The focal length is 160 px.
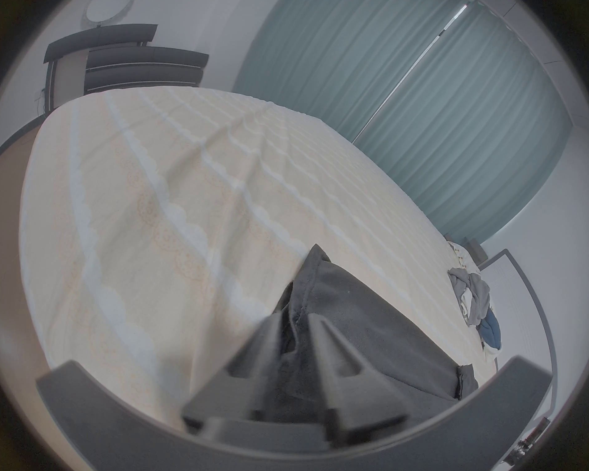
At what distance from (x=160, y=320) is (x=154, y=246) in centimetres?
4.9

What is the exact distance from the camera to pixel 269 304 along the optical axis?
0.359 feet

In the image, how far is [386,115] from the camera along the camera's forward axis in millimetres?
1045

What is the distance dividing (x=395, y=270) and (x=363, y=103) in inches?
59.62

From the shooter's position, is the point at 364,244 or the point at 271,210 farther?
the point at 364,244

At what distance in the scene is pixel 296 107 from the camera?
4.385ft

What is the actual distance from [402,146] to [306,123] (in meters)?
1.02

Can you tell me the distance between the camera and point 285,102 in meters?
1.35

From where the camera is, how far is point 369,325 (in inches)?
4.96

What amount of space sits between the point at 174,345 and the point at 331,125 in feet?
5.56

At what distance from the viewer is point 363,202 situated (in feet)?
1.12

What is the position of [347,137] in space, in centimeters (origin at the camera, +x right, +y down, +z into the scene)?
(49.2, -89.6, 129.7)

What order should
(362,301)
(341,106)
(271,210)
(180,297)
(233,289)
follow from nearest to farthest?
(180,297)
(233,289)
(362,301)
(271,210)
(341,106)

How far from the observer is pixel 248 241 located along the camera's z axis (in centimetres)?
13.3

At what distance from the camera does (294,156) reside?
0.30 meters

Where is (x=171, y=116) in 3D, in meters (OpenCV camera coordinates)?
(-0.198, -0.191, 0.181)

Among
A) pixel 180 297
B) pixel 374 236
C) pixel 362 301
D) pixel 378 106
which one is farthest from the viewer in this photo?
pixel 378 106

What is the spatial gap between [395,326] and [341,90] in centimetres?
169.5

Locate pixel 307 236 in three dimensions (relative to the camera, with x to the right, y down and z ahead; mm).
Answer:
(14, 2, 174)

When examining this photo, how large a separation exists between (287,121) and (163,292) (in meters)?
0.60

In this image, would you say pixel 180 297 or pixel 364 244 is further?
pixel 364 244

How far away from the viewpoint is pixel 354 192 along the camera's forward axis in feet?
1.13

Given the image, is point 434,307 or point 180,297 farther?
point 434,307
